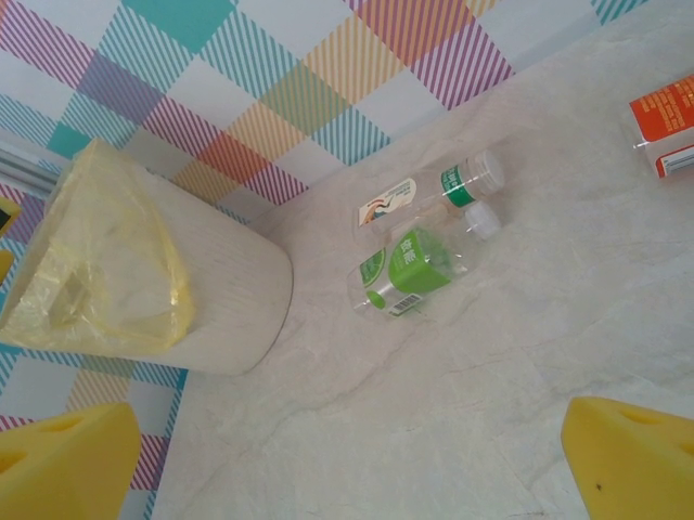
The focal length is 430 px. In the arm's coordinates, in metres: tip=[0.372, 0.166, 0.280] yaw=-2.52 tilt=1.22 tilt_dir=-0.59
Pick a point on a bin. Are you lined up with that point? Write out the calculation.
Bin: pixel (120, 276)
Where the gripper would land if lowered vertically: (665, 506)
Gap right in the picture ≈ -0.359 m
Gap up in the picture ≈ 0.218 m
Picture right, in the arm's axes = (cos(yaw), sin(yaw)) = (cos(-2.52), sin(-2.52)) = (-0.813, -0.582)
Picture up, in the arm's axes = (-sin(yaw), cos(yaw)) = (0.582, -0.813)
Move = gap right * picture right + gap up * picture up = -0.359 * (-0.813, -0.582) + 0.218 * (0.582, -0.813) = (0.419, 0.032) m
Target = tip + move = (0.372, 0.166) + (0.419, 0.032) = (0.791, 0.198) m
Distance to move = sqrt(0.419^2 + 0.032^2) = 0.420 m
Lined up (within 0.02 m)? 0.420 >= 0.02, so no
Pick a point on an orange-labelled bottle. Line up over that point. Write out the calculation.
Orange-labelled bottle: pixel (664, 124)
Where the gripper would land if lowered vertically: (665, 506)
Gap right in the picture ≈ 0.093 m
Gap up in the picture ≈ 0.202 m
Picture right, in the arm's axes = (cos(yaw), sin(yaw)) = (cos(-2.52), sin(-2.52)) = (-0.813, -0.582)
Picture up, in the arm's axes = (-sin(yaw), cos(yaw)) = (0.582, -0.813)
Move = gap right * picture right + gap up * picture up = 0.093 * (-0.813, -0.582) + 0.202 * (0.582, -0.813) = (0.042, -0.218) m
Target = tip + move = (0.372, 0.166) + (0.042, -0.218) = (0.414, -0.052) m
Distance to move = sqrt(0.042^2 + (-0.218)^2) = 0.222 m
Lined up before the move (within 0.02 m)? 0.222 >= 0.02, so no
